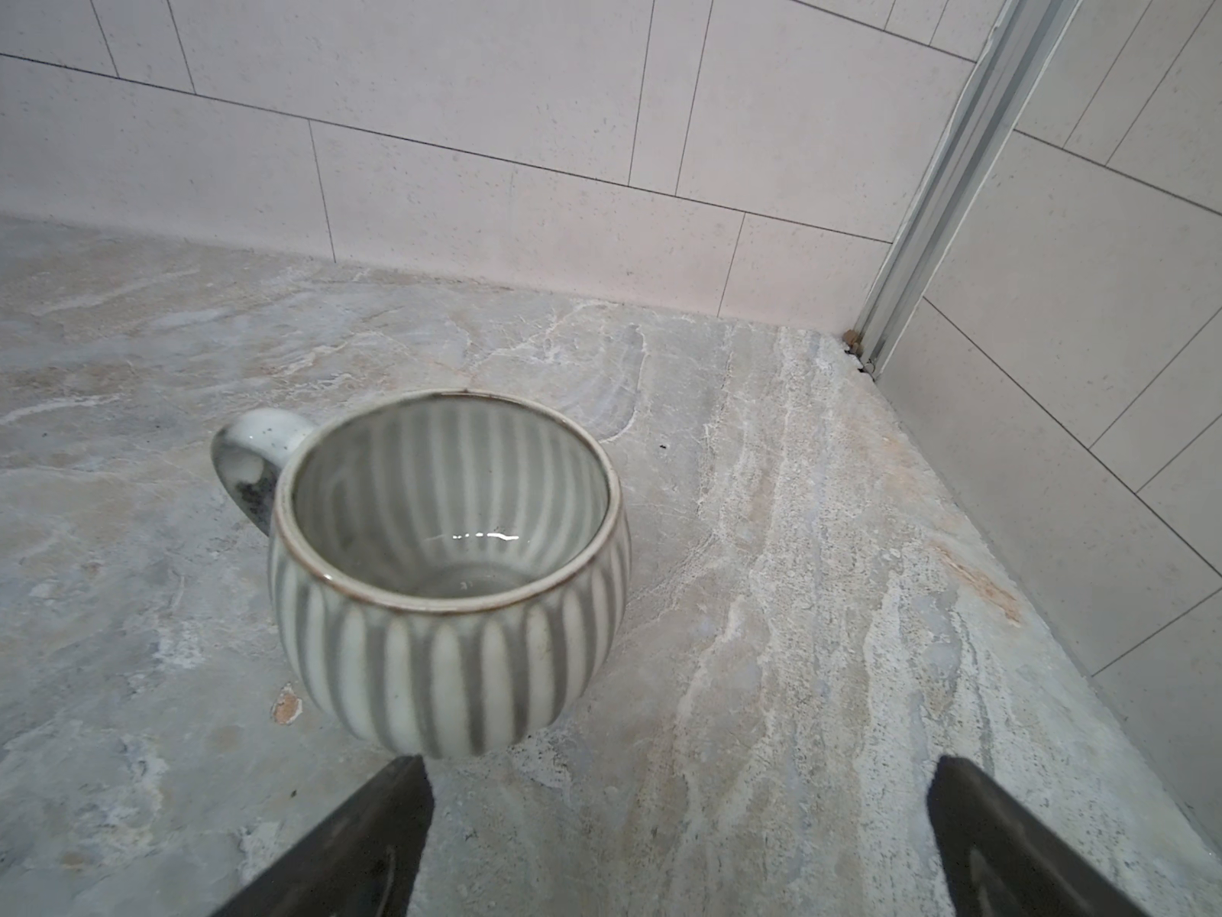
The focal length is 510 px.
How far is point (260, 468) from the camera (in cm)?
16.3
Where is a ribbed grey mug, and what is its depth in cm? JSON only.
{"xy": [438, 513], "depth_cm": 18.8}
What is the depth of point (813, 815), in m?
0.179
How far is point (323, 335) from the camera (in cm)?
29.8
